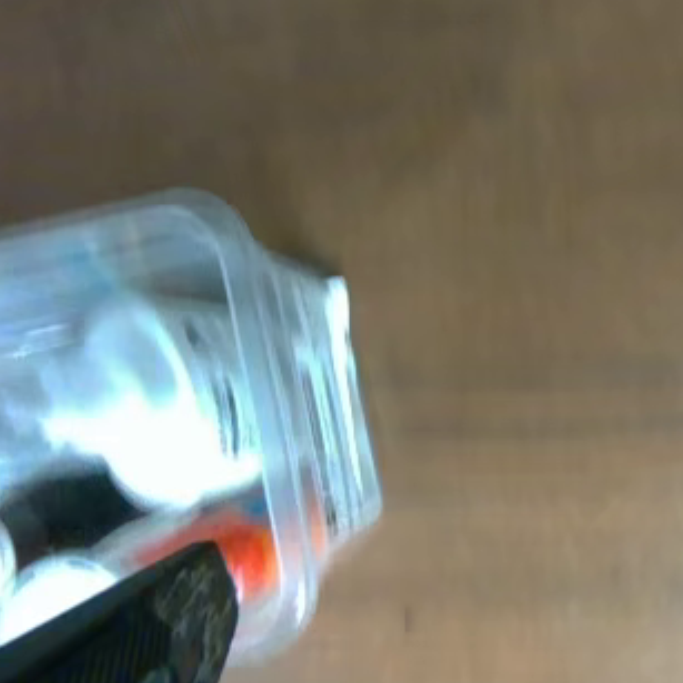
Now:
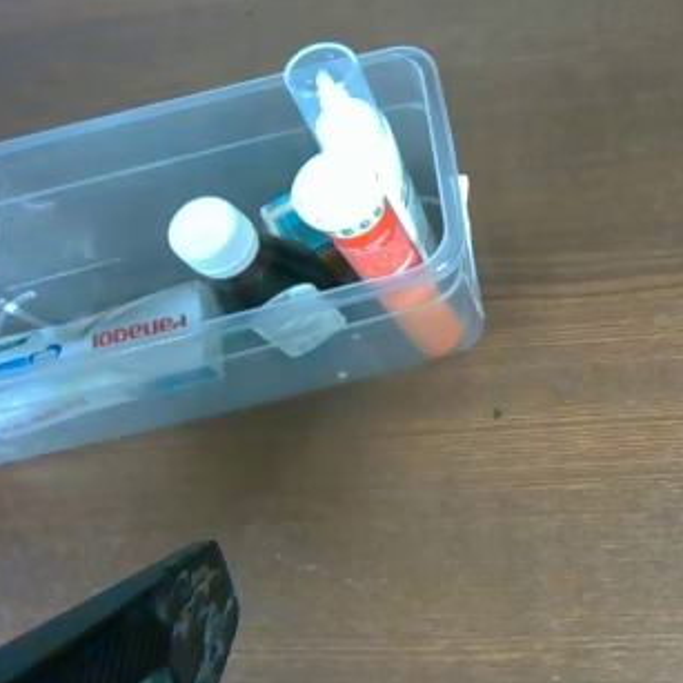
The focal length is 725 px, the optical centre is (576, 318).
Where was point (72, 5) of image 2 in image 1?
out of view
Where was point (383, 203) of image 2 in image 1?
hidden
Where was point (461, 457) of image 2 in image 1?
[366, 672]
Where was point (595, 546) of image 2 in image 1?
out of view
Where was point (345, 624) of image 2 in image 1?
out of view
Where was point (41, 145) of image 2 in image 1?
out of view
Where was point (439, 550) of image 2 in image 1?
out of view
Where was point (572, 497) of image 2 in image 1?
out of view
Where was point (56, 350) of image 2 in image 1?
out of view
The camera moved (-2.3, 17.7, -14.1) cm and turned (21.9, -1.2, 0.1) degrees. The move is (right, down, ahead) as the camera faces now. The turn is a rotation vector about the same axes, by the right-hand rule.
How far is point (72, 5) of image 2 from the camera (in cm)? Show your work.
Same point in image 1: out of view, so can't triangulate
Depth ≈ 54.4 cm
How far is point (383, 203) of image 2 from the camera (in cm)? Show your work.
Same point in image 1: hidden, so can't triangulate
Depth ≈ 27.4 cm
